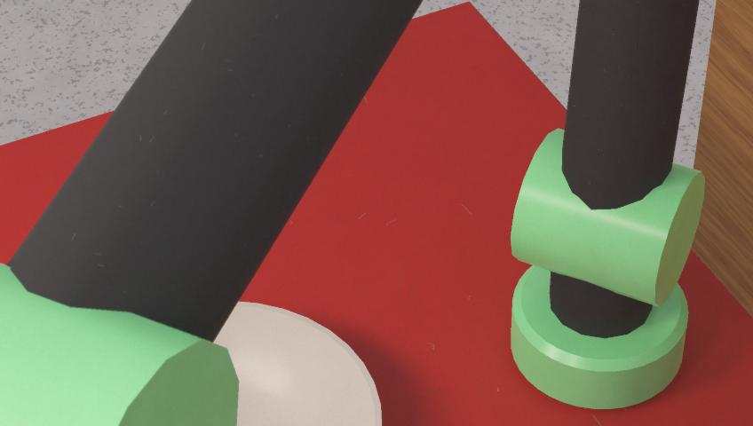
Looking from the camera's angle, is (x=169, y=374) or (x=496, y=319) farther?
(x=496, y=319)

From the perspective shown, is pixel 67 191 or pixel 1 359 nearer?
pixel 1 359

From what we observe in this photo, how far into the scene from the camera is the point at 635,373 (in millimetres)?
813

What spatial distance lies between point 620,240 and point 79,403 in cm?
44.8

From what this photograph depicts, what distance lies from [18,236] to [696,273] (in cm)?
36.4

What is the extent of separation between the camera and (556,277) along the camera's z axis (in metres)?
0.816

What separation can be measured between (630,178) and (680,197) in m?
0.025

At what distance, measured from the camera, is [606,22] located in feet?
2.349

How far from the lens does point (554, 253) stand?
2.574 feet

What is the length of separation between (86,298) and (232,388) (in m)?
0.041

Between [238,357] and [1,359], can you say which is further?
[238,357]

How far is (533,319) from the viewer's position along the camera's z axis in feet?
2.724

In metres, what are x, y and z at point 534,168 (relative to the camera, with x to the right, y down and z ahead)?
(0.072, -0.020, 0.783)

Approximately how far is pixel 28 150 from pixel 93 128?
0.040 metres

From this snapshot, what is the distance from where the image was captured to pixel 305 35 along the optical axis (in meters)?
0.415

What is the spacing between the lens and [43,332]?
1.199 ft

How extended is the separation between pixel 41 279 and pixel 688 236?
47.8 centimetres

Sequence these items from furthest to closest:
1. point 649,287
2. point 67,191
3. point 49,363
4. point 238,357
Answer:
1. point 238,357
2. point 649,287
3. point 67,191
4. point 49,363

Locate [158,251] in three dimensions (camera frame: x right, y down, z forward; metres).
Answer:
(-0.049, 0.009, 0.385)

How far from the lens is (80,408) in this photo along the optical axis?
1.153ft

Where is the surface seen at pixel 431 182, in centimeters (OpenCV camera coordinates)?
(3.0, -1.7, 95.7)

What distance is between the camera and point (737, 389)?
84.1cm

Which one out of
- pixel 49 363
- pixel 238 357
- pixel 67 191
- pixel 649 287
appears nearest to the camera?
pixel 49 363
